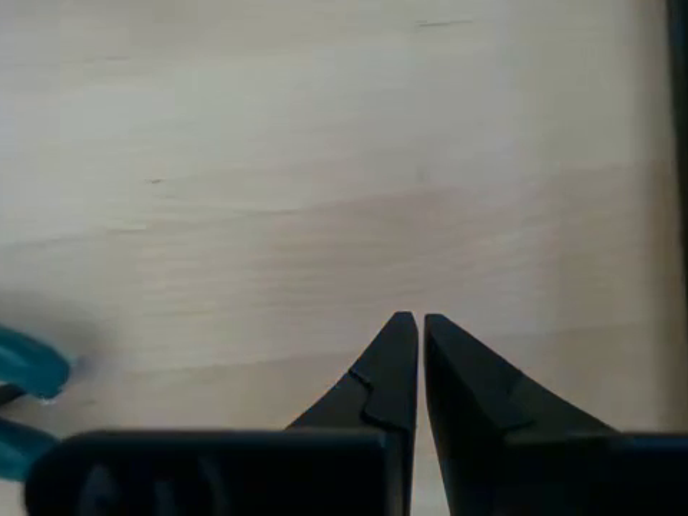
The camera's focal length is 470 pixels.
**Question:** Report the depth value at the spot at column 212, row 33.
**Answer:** It's about 14 cm away.

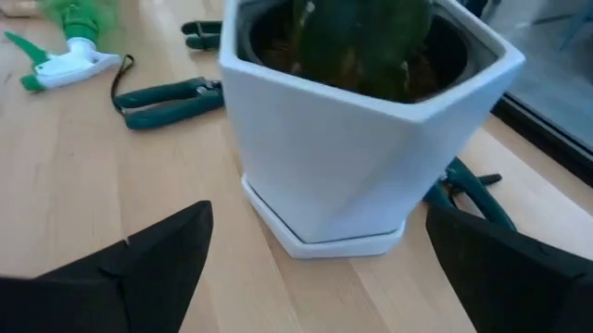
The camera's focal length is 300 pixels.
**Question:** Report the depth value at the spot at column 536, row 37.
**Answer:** It's about 251 cm away.

